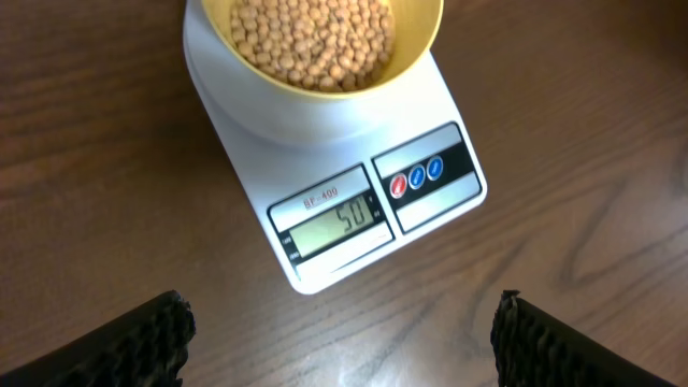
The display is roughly 0.02 m across.
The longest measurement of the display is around 0.05 m.
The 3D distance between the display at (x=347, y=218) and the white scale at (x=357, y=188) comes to 0.02 m.
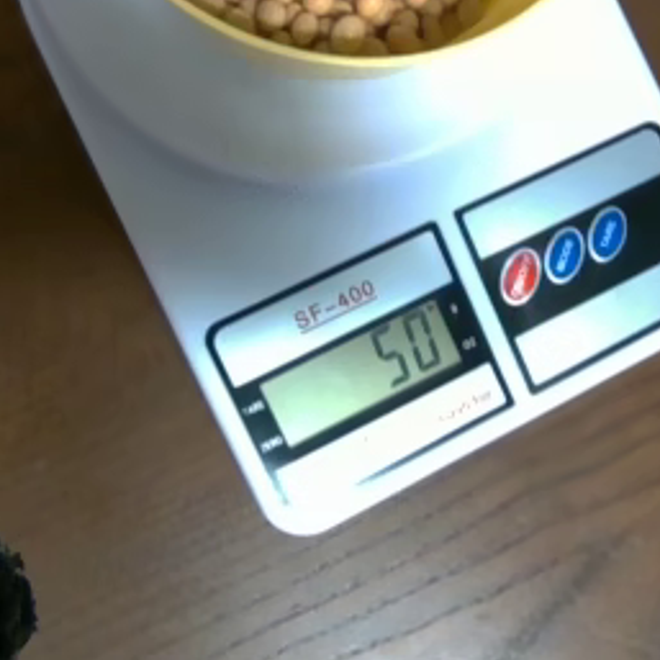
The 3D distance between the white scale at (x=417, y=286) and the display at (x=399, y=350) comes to 0.02 m.
